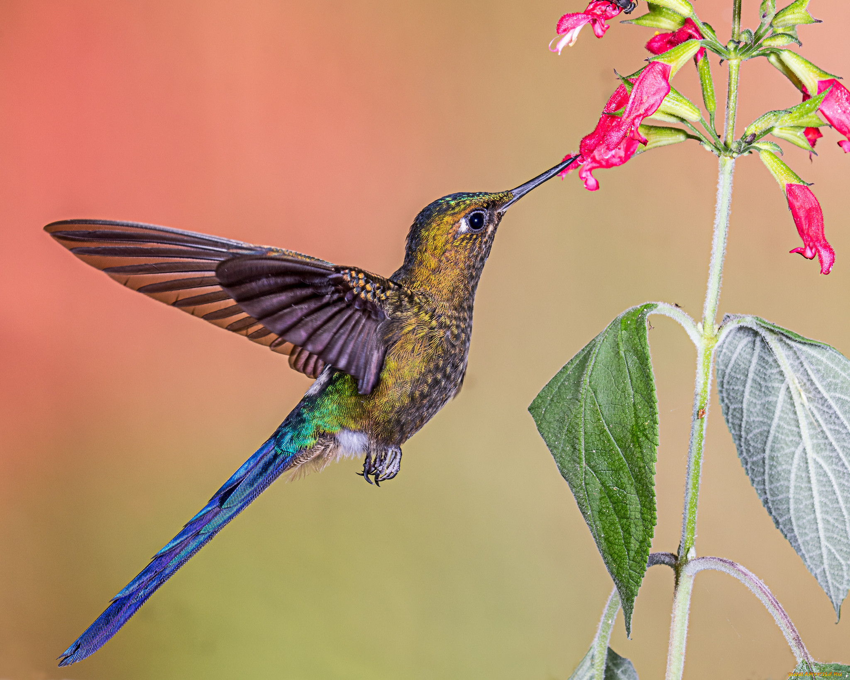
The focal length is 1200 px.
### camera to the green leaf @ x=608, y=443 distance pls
It's about 7.9in away.

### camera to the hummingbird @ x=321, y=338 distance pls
It's about 8.6in away.

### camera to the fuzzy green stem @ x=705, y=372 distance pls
It's about 8.0in away.

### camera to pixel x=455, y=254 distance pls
It's about 9.4in away.

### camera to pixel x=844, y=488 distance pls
It's about 8.0in away.

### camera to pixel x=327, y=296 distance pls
It's about 8.4in away.

